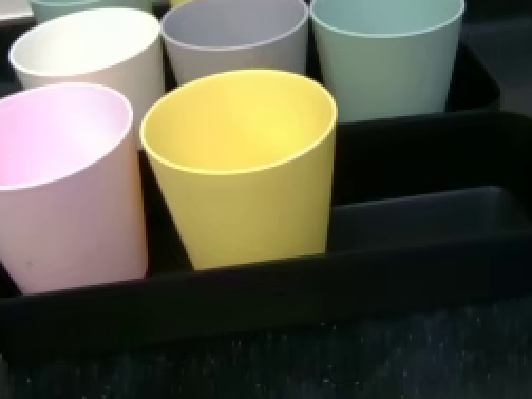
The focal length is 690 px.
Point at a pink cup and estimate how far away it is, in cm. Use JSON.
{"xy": [41, 150], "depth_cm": 29.8}
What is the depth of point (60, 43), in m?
0.366
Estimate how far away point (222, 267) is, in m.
0.258
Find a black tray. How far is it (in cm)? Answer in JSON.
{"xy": [463, 193], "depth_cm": 34.4}
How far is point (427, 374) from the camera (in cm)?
25.9
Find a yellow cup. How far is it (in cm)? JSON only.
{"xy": [237, 129], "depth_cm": 30.0}
